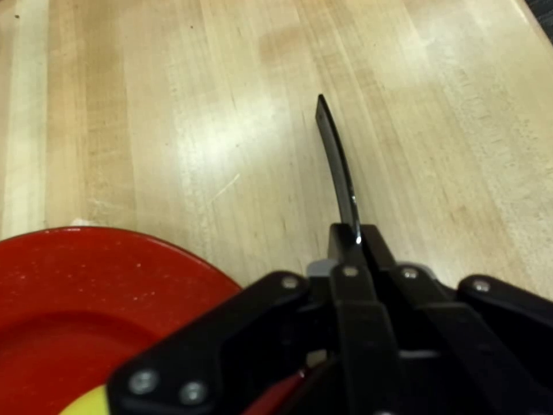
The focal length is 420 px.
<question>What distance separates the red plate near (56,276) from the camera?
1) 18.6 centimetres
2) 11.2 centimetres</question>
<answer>1</answer>
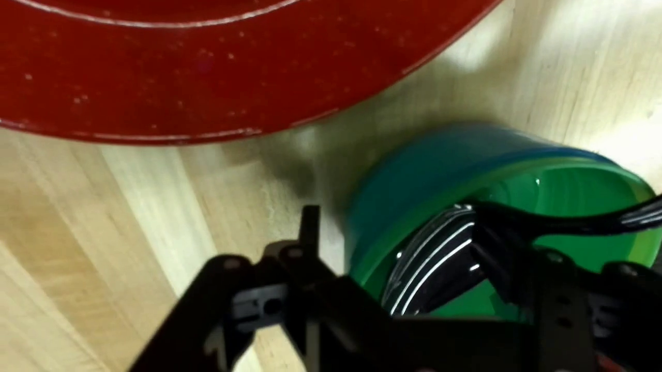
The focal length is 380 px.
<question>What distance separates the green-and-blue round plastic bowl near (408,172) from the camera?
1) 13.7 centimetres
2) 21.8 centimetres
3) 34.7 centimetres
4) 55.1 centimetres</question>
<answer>1</answer>
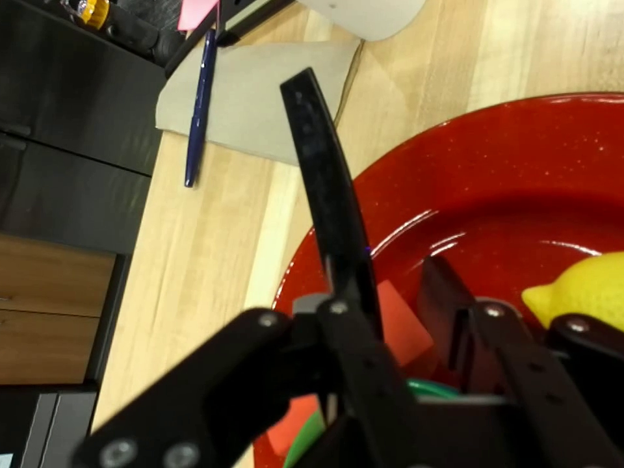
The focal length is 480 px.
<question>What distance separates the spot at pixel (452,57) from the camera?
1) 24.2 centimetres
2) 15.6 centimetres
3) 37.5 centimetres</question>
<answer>1</answer>
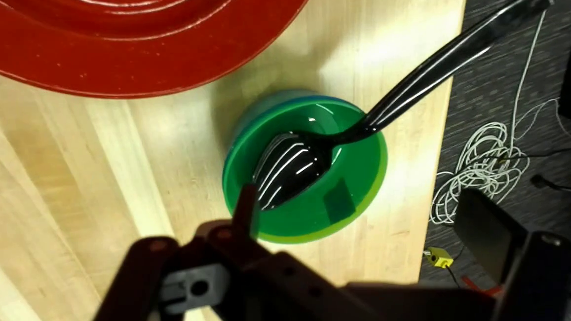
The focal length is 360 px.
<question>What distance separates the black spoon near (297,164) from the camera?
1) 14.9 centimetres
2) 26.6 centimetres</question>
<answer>2</answer>
